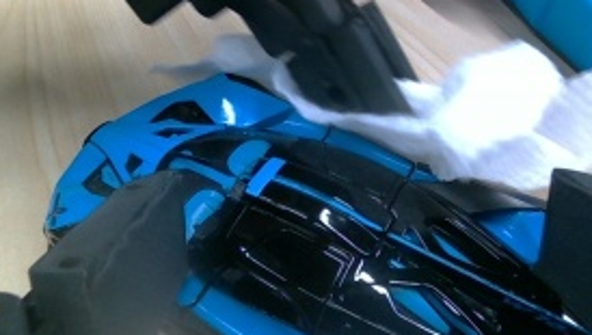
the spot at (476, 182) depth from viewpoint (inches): 4
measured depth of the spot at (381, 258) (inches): 3
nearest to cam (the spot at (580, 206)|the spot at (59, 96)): spot at (580, 206)
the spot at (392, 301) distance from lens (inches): 3
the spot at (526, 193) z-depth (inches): 4
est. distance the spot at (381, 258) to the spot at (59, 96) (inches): 6
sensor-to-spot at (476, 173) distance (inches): 4
